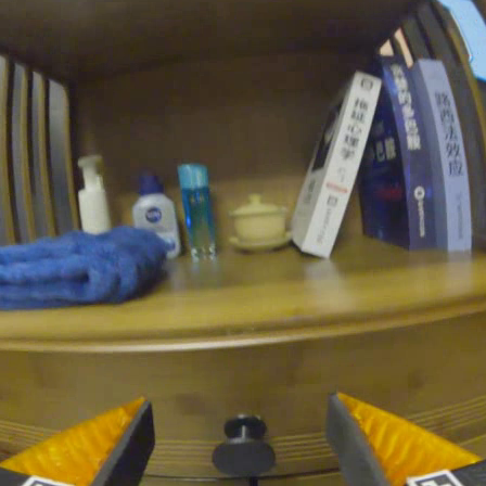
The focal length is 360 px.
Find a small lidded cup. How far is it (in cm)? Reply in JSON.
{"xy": [259, 220], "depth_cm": 43.6}
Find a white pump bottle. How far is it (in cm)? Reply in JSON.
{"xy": [93, 196], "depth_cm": 47.6}
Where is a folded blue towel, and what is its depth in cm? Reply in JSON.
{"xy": [68, 268], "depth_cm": 26.6}
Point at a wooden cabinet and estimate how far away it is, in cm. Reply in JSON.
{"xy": [245, 372], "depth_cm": 20.9}
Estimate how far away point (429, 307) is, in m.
0.207
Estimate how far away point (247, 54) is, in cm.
48.1
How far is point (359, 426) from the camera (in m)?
0.114
